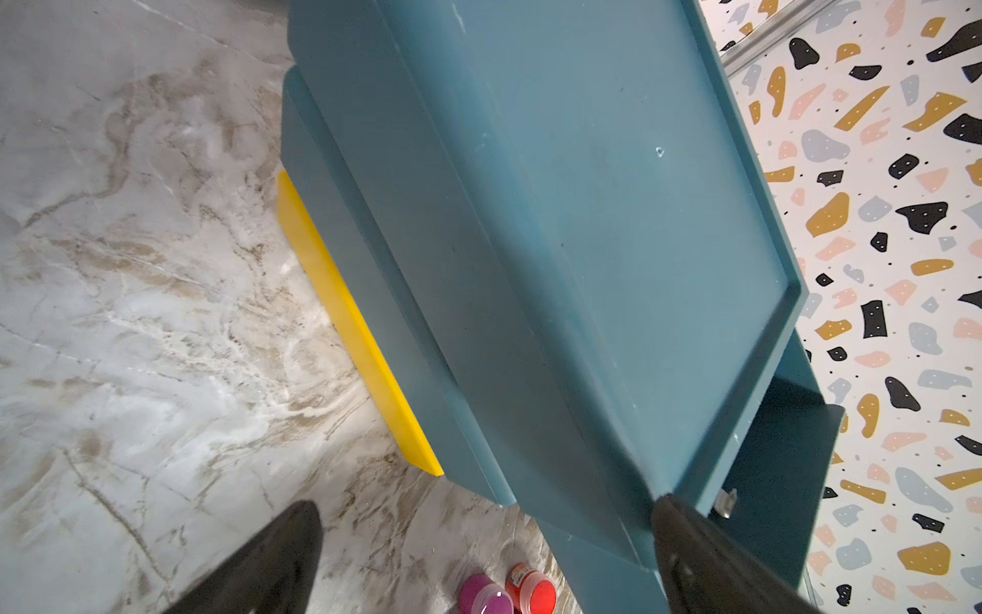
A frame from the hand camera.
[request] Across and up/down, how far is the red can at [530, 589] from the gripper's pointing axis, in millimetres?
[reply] Move 37 millimetres right and 230 millimetres down.
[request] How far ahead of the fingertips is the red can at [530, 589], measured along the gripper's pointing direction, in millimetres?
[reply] Approx. 98 millimetres.
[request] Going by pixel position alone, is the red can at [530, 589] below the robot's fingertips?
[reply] Yes.
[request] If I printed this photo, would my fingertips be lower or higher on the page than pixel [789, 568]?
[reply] In the photo, the fingertips appear higher than pixel [789, 568].
